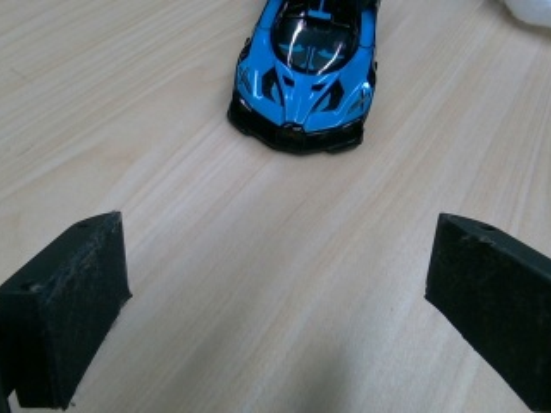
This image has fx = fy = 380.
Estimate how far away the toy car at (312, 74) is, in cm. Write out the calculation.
Physical size ≈ 6.6 cm
Edge pixels: (236, 71), (374, 78)
Size in the image = √((374 - 236)² + (78 - 71)²) = 138 px
Distance from the camera = focal length × physical size / size in the image = 380 × 6.6 / 138 = 18.2 cm
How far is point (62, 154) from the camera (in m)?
0.174
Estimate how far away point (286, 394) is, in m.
0.123
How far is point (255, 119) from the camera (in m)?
0.175
